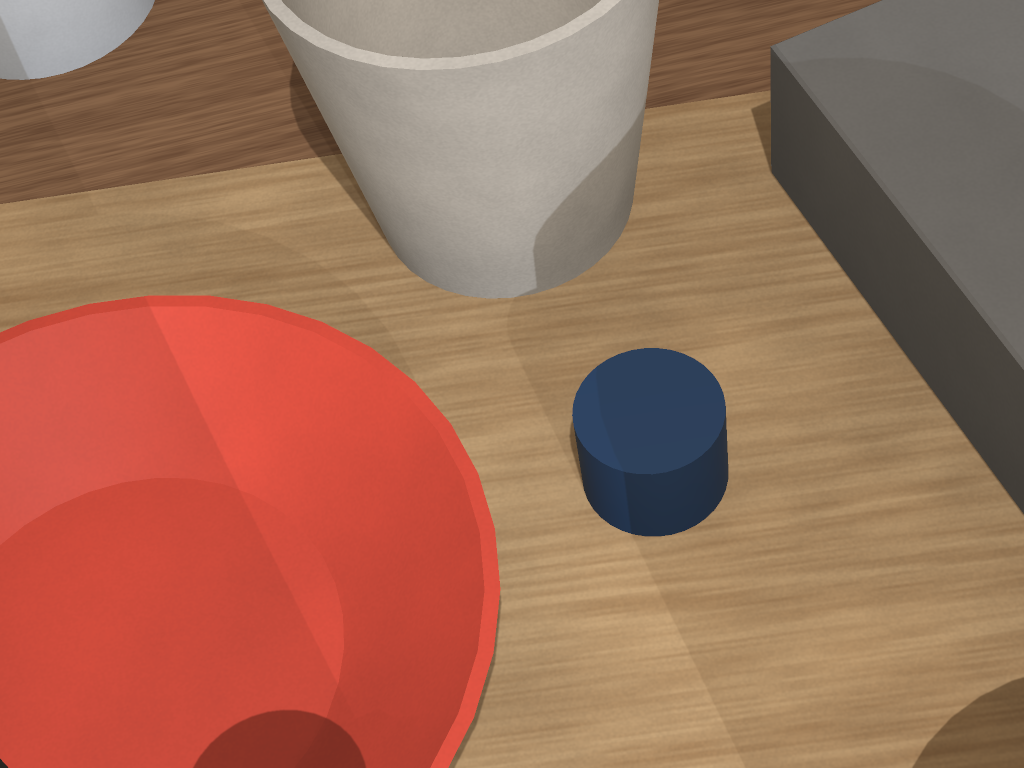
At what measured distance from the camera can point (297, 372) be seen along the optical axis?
0.402 m

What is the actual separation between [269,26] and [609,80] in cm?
14.3

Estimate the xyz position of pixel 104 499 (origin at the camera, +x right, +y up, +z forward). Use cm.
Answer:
(-8.6, -2.4, 40.7)

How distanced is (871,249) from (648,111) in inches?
3.15

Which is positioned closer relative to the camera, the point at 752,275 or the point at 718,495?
the point at 718,495

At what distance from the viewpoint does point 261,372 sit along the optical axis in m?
0.405

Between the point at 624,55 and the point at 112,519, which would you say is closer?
the point at 624,55

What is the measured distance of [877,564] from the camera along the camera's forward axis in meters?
0.381

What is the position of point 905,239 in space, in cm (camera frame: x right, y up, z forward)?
(7.9, 2.9, 38.3)

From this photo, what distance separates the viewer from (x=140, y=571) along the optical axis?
39.5cm

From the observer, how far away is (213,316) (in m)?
0.408

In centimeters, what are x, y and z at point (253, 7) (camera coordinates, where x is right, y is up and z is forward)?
(-6.7, 9.7, 49.7)

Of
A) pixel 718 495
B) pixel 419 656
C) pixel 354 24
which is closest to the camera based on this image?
pixel 419 656

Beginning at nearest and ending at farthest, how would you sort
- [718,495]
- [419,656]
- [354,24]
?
1. [419,656]
2. [718,495]
3. [354,24]

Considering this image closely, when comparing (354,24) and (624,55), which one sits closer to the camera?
(624,55)

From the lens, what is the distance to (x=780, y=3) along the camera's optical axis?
0.475 metres

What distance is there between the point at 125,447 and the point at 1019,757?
0.193 meters

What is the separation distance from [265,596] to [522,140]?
0.105 m

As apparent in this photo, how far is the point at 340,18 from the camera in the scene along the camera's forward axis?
419 millimetres

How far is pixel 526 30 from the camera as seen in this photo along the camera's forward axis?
1.456 feet

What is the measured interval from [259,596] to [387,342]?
6.9 cm

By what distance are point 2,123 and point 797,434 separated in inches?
8.60

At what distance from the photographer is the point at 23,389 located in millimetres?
409
